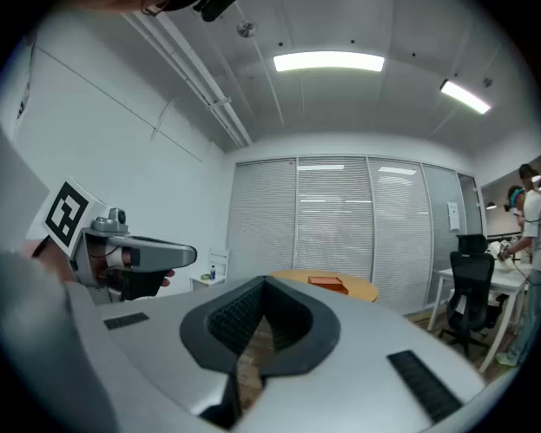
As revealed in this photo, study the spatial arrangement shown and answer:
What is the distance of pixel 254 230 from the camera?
1.999 m

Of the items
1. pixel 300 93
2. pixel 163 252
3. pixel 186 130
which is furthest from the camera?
pixel 300 93

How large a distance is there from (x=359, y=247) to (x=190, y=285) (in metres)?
2.435

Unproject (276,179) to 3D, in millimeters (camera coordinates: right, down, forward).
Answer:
(97, -596, 2041)

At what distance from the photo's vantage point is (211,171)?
2.041 metres

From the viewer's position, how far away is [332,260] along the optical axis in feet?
5.407

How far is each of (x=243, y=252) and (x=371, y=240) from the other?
73.75 inches

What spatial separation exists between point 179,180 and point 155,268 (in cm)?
180.3

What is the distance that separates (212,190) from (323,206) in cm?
178.8

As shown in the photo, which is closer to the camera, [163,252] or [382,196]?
[163,252]

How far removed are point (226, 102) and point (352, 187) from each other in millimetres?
2215

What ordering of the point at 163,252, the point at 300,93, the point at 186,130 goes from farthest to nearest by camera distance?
the point at 300,93 → the point at 186,130 → the point at 163,252

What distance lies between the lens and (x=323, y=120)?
1980mm

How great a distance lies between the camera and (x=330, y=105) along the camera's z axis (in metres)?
1.945

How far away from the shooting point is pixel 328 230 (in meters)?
1.722

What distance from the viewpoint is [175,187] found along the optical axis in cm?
143.4

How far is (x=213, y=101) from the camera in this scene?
145.1cm

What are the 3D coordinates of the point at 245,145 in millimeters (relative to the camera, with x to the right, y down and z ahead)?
(-478, -1357, 2290)

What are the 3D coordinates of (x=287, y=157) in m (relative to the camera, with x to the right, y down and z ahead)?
(0.284, -0.959, 2.012)

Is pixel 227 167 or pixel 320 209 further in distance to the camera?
pixel 227 167

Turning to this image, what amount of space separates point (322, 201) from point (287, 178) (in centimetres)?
64.3

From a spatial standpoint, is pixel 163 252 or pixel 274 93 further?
pixel 274 93

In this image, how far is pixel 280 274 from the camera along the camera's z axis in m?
1.319
